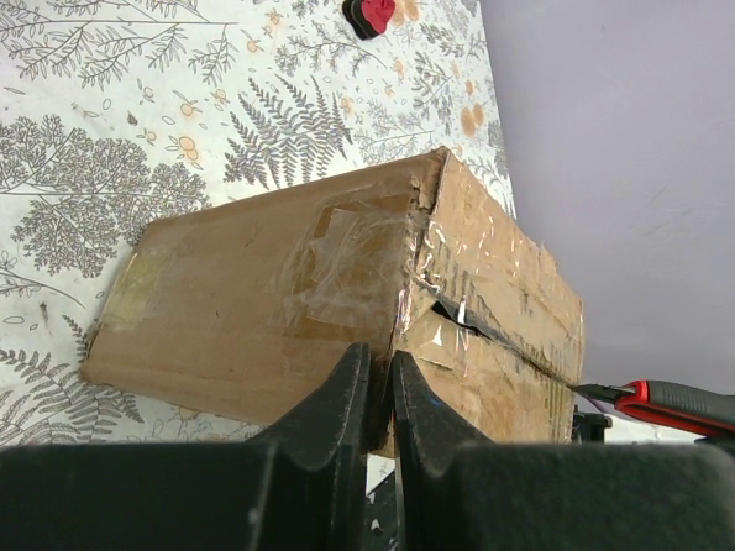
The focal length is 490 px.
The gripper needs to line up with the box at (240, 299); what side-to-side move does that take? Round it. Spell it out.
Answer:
left two inches
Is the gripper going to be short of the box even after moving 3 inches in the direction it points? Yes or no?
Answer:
no
